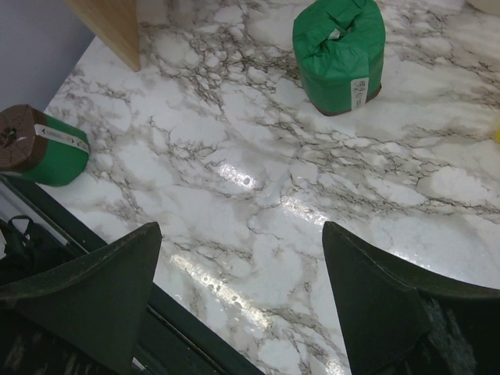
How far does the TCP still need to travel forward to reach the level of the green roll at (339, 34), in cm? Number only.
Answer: 26.9
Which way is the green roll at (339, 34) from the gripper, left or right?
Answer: right
